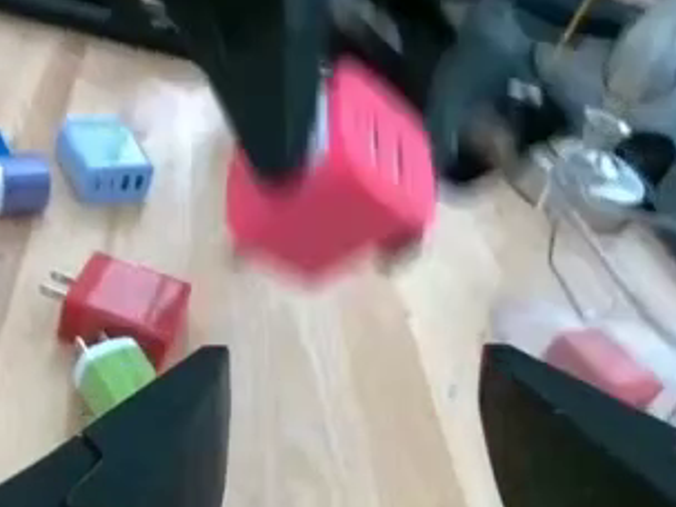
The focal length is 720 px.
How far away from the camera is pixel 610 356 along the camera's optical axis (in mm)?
446

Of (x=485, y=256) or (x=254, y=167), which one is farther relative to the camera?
(x=485, y=256)

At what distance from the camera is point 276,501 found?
0.323 m

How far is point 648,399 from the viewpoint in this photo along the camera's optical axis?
44.0cm

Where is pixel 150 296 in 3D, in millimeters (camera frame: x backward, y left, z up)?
(-358, 96, -22)

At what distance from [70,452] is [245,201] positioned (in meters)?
0.100

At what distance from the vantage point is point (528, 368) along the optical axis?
0.097 m

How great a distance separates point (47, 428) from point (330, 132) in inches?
8.93

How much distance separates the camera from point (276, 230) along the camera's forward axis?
16.2 centimetres

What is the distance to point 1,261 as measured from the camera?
375 mm

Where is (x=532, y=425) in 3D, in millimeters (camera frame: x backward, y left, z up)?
(-88, -23, -21)

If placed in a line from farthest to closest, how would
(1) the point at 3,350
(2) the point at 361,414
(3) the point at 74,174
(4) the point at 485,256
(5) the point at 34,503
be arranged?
(4) the point at 485,256, (3) the point at 74,174, (2) the point at 361,414, (1) the point at 3,350, (5) the point at 34,503

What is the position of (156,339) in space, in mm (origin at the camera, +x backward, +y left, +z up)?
(-342, 88, -41)

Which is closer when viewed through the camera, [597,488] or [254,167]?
[597,488]

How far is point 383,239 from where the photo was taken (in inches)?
6.42

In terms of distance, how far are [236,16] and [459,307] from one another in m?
0.349

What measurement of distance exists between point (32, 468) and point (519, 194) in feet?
2.091

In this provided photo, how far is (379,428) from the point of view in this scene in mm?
381

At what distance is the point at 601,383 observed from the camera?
0.429 metres

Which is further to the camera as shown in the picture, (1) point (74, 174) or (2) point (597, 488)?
(1) point (74, 174)

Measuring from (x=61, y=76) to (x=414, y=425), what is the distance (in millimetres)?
382

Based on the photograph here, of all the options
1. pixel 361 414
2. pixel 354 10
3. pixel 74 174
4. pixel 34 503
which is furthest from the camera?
pixel 74 174

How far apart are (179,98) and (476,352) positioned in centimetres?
31.6
